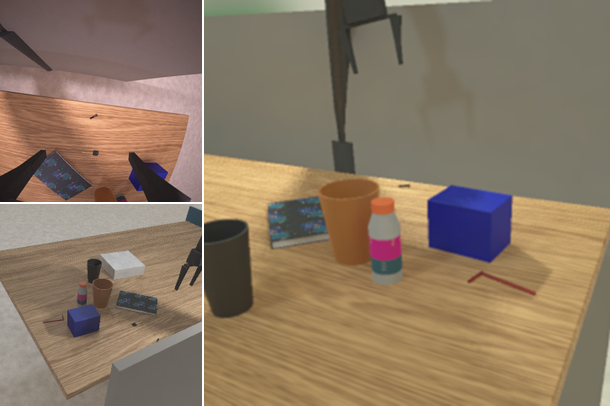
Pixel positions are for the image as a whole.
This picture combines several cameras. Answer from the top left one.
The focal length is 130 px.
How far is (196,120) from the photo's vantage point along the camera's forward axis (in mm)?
1500

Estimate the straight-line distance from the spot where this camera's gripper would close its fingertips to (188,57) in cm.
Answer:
38.5

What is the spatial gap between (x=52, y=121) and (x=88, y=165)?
0.593ft

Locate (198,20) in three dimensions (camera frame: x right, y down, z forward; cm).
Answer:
(16.4, -13.4, 14.5)

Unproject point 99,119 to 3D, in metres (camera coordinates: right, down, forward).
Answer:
(-0.004, 0.052, 0.378)

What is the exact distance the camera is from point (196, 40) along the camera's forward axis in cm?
21.0

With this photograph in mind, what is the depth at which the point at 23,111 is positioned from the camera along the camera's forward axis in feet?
1.078

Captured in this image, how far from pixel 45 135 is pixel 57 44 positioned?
0.992ft

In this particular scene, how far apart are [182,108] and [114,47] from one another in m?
1.440

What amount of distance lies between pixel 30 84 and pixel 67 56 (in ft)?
2.192

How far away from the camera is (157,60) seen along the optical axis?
0.417m

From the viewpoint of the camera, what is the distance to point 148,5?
0.517 feet

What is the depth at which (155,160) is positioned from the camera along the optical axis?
44.0 centimetres

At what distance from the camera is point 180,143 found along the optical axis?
46.3 cm

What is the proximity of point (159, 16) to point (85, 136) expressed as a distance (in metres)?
0.351

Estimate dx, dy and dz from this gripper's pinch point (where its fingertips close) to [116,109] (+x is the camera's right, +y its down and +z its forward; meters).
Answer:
(0.062, -0.036, 0.255)

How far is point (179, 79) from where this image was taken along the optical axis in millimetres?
1365

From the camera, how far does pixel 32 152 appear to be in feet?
1.124

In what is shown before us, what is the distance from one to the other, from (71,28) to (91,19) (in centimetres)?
7.4

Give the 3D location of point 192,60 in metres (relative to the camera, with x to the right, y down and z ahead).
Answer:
(0.288, -0.126, 0.324)
